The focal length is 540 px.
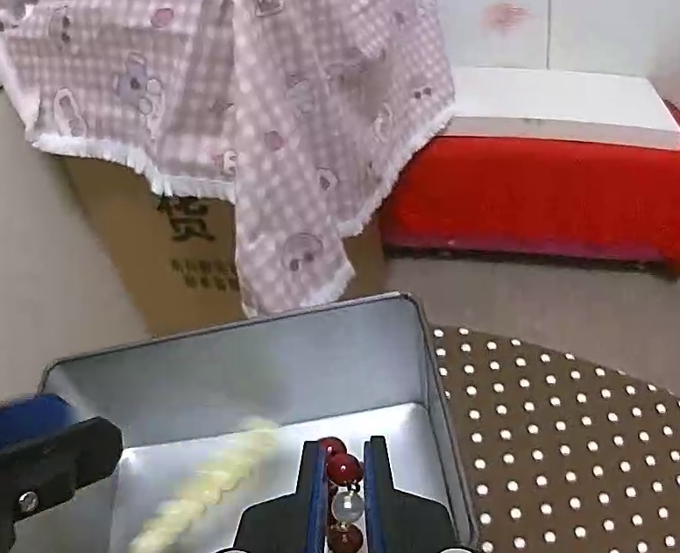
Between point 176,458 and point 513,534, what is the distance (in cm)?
14.6

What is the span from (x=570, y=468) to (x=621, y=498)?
2.5 centimetres

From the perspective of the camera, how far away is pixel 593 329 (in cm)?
111.3

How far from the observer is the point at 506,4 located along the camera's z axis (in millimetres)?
1177

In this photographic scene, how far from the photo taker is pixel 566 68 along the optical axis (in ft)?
4.081

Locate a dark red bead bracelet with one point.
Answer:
(345, 506)

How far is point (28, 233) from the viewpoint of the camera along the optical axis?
81.6 centimetres

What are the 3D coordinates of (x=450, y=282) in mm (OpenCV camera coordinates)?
(266, 13, 1286)

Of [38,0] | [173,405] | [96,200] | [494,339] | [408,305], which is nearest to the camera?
[408,305]

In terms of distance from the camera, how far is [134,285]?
1061 millimetres

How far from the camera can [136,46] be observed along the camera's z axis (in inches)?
25.19

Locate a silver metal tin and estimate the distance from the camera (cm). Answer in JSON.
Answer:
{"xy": [262, 336], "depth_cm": 18.8}

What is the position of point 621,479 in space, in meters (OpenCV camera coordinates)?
(0.112, 0.078, 0.183)

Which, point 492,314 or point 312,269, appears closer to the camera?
point 312,269

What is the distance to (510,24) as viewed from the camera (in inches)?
47.59

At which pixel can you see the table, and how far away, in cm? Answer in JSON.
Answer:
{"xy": [656, 493], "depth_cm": 17.5}

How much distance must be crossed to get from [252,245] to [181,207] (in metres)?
0.263

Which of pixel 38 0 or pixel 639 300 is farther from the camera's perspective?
pixel 639 300

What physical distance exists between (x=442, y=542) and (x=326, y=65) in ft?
2.544

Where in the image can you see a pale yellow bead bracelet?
[209,489]

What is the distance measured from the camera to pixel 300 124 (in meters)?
0.699
